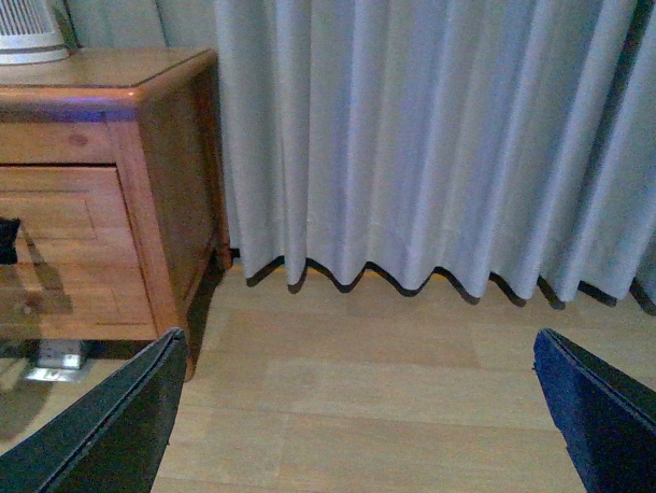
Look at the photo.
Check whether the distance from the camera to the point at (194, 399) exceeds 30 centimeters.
Yes.
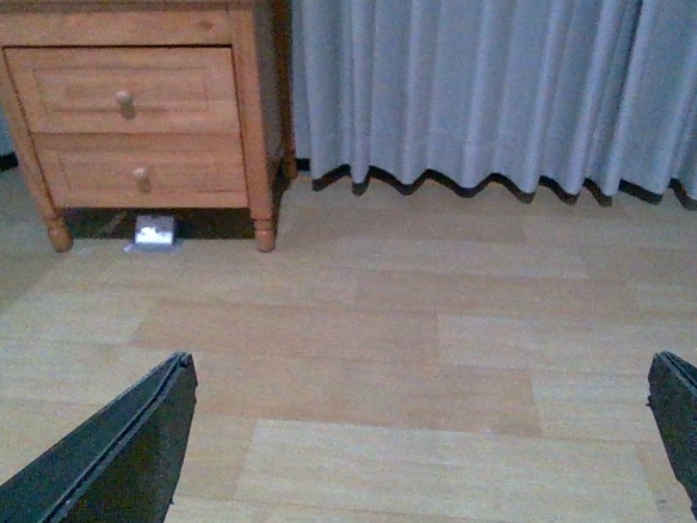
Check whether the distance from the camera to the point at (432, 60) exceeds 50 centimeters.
Yes.
